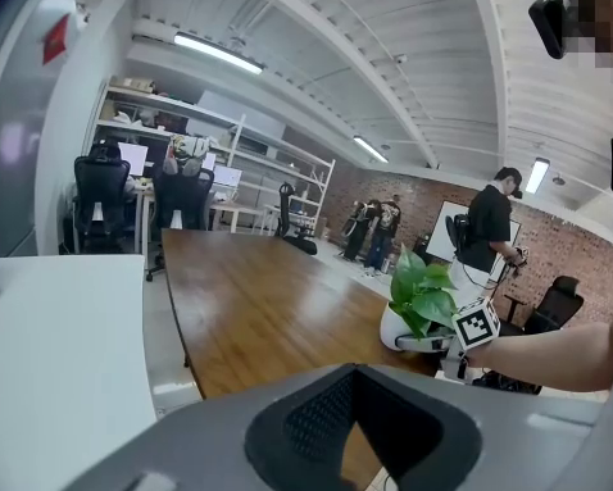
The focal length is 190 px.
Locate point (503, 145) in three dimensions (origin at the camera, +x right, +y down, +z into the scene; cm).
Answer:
(252.3, -148.8, 167.9)

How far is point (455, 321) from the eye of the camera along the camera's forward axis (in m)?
0.246

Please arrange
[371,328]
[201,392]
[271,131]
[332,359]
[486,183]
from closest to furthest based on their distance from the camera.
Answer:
[201,392] < [332,359] < [371,328] < [486,183] < [271,131]

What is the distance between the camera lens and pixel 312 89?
2918 millimetres

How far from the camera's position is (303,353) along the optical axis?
0.312 meters

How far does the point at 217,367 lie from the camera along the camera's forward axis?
0.797 feet

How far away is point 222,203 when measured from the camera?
215.0 cm

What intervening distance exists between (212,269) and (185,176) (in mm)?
1207

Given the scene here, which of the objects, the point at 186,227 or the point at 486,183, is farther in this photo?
the point at 486,183

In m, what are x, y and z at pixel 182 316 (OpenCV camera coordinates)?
(-0.228, 0.119, 0.325)

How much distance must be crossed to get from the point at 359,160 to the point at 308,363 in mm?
5068

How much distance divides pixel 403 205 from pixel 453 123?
220.0 centimetres

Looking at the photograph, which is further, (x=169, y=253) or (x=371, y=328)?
(x=169, y=253)

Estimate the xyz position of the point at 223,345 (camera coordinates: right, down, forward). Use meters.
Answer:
(-0.139, 0.155, 0.288)

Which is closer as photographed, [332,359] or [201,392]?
[201,392]

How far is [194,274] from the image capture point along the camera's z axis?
19.14 inches

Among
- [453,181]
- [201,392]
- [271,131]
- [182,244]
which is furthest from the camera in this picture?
[271,131]

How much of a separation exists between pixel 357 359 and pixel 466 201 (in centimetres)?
435.5

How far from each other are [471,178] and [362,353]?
4.511m

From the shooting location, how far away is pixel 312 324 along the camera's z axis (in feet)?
1.320

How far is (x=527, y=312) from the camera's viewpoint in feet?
6.541

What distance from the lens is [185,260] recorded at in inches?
21.57

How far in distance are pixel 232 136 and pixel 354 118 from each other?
2.247m
